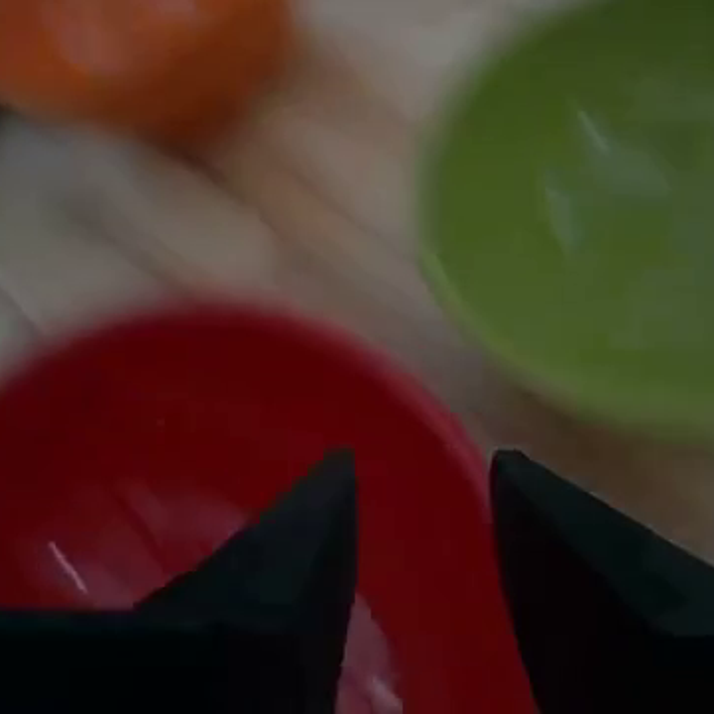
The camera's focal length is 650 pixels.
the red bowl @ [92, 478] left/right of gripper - left
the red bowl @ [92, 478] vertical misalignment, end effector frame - down 0.10 meters
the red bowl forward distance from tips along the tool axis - 0.16 meters
